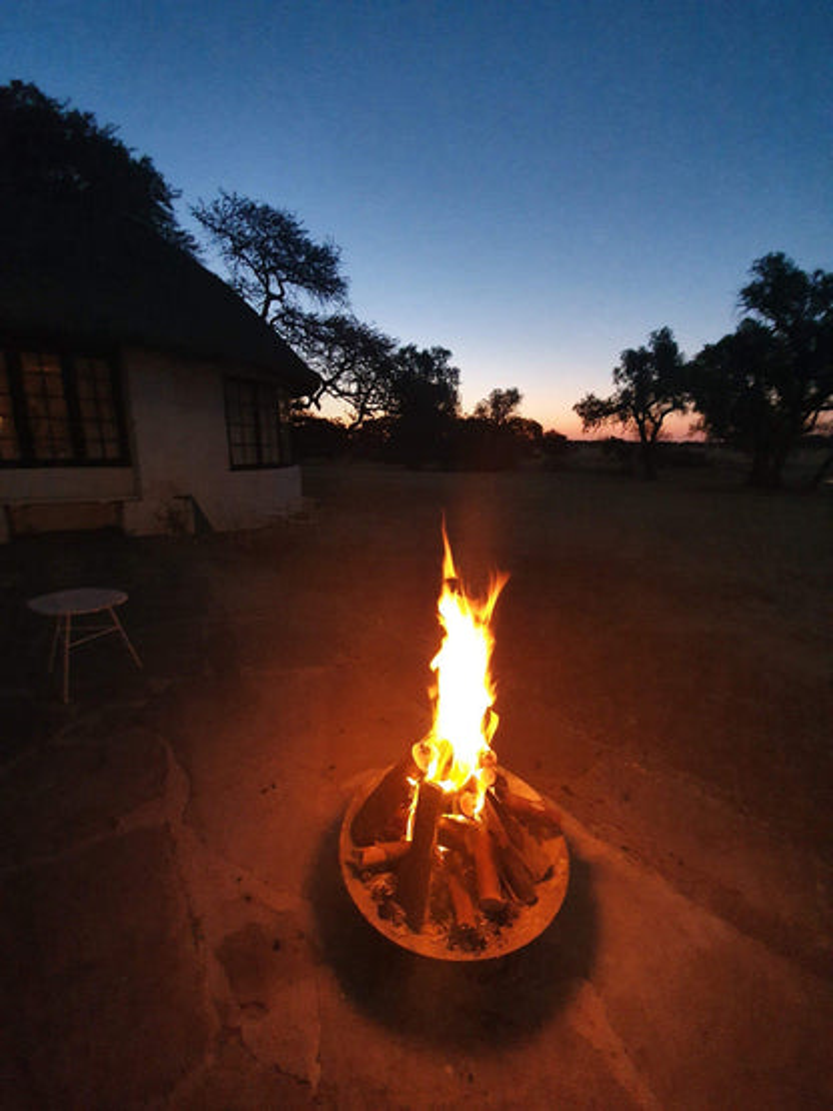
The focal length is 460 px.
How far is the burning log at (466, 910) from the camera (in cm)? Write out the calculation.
Endpoints: (453, 857), (470, 952)
True size ≈ 39.5 cm
Apparent size = √((470 − 453)² + (952 − 857)²) = 97 px
Distance from the camera = focal length × true size ÷ apparent size = 460 × 39.5 ÷ 97 = 187.3 cm
